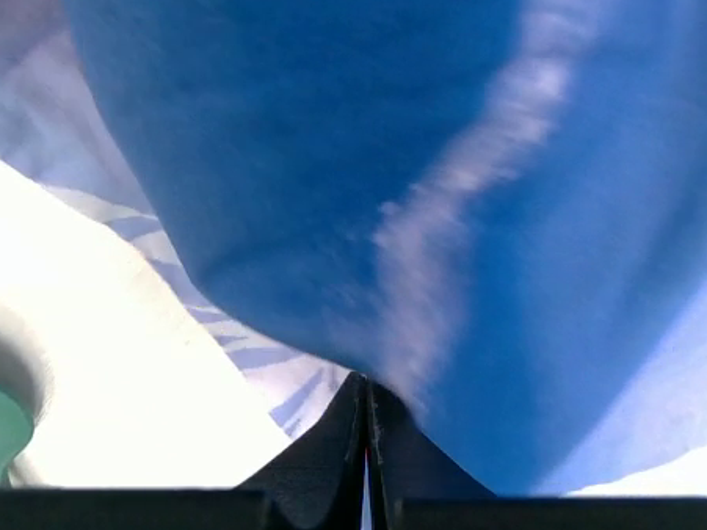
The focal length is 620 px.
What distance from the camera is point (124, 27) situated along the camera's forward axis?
0.124 metres

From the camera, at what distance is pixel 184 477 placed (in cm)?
18.3

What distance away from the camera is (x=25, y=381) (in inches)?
6.27

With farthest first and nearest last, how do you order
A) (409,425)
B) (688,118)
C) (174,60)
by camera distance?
1. (688,118)
2. (174,60)
3. (409,425)

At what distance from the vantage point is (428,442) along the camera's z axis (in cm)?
9.6

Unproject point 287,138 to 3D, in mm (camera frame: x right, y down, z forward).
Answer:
(-15, -28, 139)

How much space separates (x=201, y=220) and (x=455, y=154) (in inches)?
2.44

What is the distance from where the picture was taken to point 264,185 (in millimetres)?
142

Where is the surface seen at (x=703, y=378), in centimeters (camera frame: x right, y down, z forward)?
(11.9, 3.8, 20.1)

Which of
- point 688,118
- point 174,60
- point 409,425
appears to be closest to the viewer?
point 409,425

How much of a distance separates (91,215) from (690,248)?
16.0 centimetres

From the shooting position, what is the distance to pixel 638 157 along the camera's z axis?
0.528 ft

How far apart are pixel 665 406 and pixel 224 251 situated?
15.8 centimetres

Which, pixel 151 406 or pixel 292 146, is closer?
pixel 292 146

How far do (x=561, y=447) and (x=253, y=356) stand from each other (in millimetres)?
108

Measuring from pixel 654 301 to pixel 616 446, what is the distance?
6.0 centimetres

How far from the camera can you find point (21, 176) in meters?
0.136

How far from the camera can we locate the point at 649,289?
17.7 cm

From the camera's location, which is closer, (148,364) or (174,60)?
(174,60)

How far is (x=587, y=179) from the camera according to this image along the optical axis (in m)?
0.159

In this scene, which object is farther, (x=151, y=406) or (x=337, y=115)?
(x=151, y=406)

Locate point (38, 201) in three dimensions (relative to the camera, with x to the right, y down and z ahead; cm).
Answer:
(-7.0, -1.4, 13.9)

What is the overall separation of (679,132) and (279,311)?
114mm
